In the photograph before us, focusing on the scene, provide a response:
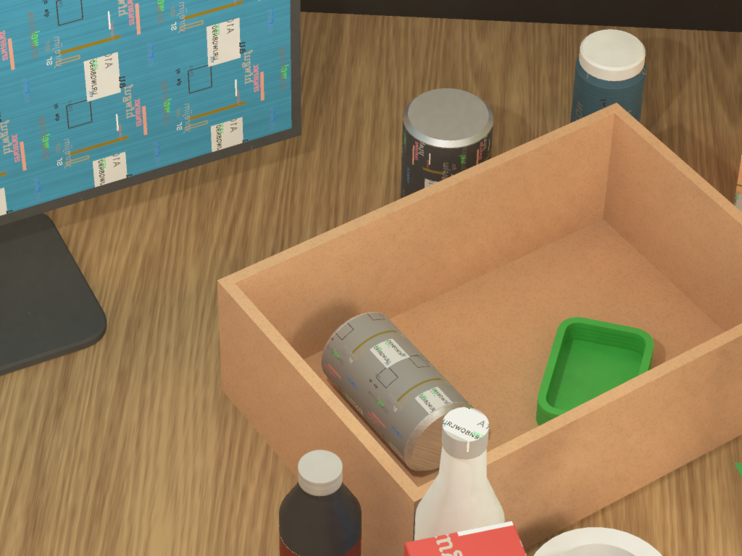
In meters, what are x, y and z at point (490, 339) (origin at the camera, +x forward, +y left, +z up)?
(1.923, -0.096, -0.050)

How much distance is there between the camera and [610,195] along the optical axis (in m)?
2.00

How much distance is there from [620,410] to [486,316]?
0.775 ft

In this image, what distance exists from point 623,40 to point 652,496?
43.6 centimetres

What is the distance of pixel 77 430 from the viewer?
6.073 ft

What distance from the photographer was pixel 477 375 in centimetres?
189.5

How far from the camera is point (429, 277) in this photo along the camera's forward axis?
193.5 cm

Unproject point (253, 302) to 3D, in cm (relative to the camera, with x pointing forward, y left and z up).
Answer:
(182.5, 8.9, -1.8)

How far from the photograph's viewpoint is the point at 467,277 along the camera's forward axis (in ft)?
6.45

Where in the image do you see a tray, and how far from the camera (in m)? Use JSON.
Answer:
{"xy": [590, 363], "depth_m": 1.901}

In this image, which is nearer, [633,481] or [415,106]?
[633,481]

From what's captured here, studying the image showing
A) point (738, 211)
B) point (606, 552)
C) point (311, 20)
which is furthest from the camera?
point (311, 20)

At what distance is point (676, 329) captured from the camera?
1.93 meters

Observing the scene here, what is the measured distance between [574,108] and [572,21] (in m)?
0.17

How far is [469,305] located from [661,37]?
0.40 meters

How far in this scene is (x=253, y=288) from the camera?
1.81 meters

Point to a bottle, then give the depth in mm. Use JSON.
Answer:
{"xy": [460, 480], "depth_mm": 1565}

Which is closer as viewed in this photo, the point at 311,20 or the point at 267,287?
the point at 267,287

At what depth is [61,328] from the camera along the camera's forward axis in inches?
75.42
